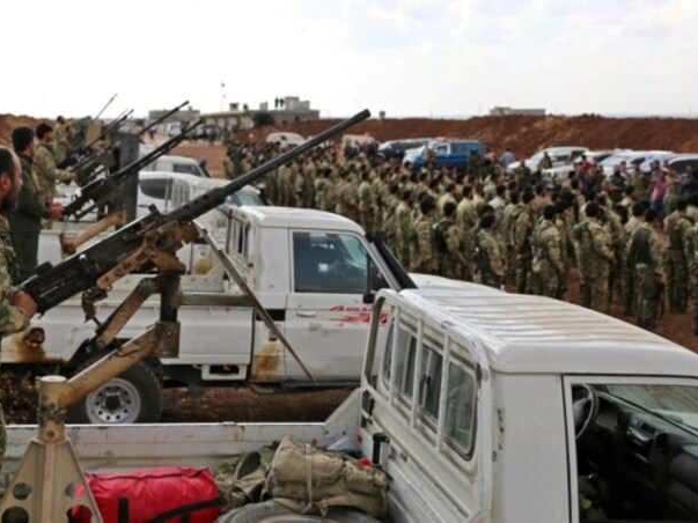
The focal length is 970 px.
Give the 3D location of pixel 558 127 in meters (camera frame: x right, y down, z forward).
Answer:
(12.17, -7.77, 56.38)

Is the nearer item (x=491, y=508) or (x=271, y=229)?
(x=491, y=508)

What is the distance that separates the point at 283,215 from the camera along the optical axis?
8.05 metres

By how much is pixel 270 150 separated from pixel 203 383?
957 inches

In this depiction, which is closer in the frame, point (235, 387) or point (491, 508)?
point (491, 508)

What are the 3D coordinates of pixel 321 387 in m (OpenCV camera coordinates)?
(-0.23, 1.04, 8.02)

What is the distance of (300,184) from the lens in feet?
80.1

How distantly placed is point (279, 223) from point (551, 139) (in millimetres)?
49423

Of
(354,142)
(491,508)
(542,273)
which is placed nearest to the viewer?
(491,508)

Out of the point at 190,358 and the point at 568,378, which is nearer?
the point at 568,378

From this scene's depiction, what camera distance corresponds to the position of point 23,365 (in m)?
7.61

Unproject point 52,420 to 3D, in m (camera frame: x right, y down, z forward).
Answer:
(-1.12, 0.60, 3.68)

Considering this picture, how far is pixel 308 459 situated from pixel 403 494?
42 centimetres

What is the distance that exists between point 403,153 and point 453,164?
236 inches

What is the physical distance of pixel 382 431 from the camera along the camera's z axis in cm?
448

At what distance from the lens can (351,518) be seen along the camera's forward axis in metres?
4.01

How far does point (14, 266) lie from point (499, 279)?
921 cm

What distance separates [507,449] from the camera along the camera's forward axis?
3.24m

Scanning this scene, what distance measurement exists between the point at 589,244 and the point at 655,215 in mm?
982

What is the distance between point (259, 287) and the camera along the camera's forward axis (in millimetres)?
7816

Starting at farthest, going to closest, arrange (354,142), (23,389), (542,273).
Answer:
(354,142) > (542,273) > (23,389)

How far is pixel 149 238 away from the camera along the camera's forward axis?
487cm

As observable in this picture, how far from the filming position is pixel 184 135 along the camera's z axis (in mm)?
11991
